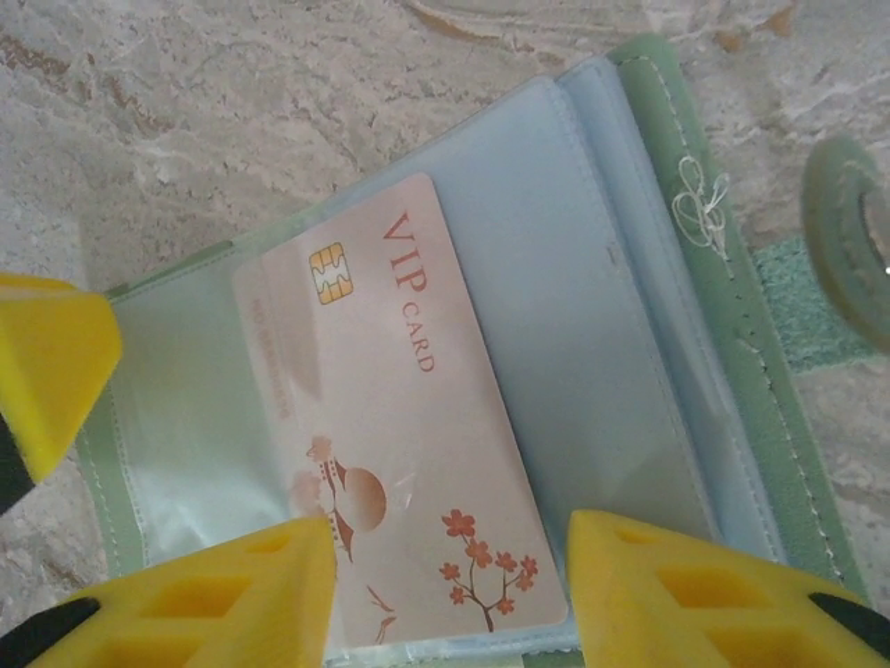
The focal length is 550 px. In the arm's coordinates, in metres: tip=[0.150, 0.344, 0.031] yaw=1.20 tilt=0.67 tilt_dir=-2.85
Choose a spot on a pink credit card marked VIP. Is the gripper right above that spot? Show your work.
Pink credit card marked VIP: pixel (402, 418)
Spot straight below the gripper: (474, 526)
Gap right in the image ~ -0.014 m
Gap up in the image ~ 0.020 m
Image right, in the arm's axes = (cos(yaw), sin(yaw)) = (cos(1.20), sin(1.20)) = (0.362, 0.932)
Image up, in the arm's axes = (-sin(yaw), cos(yaw)) = (-0.932, 0.362)
Move = gap right * image right + gap up * image up = -0.014 * (0.362, 0.932) + 0.020 * (-0.932, 0.362) = (-0.024, -0.006) m
New position = tip + move = (0.150, 0.344) + (-0.024, -0.006) = (0.126, 0.338) m
Length of the move = sqrt((-0.024)**2 + (-0.006)**2) = 0.025 m
Lined up (within 0.02 m)? 0.025 >= 0.02, so no
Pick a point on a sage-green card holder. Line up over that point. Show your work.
Sage-green card holder: pixel (772, 418)
Spot straight below the gripper: (474, 526)
Gap right in the image ~ 0.050 m
Gap up in the image ~ 0.020 m
Image right, in the arm's axes = (cos(yaw), sin(yaw)) = (cos(1.20), sin(1.20)) = (0.362, 0.932)
Image up, in the arm's axes = (-sin(yaw), cos(yaw)) = (-0.932, 0.362)
Move = gap right * image right + gap up * image up = 0.050 * (0.362, 0.932) + 0.020 * (-0.932, 0.362) = (-0.001, 0.054) m
New position = tip + move = (0.150, 0.344) + (-0.001, 0.054) = (0.149, 0.398) m
Length of the move = sqrt((-0.001)**2 + 0.054**2) = 0.054 m
Lined up to begin with (within 0.02 m)? 0.054 >= 0.02, so no
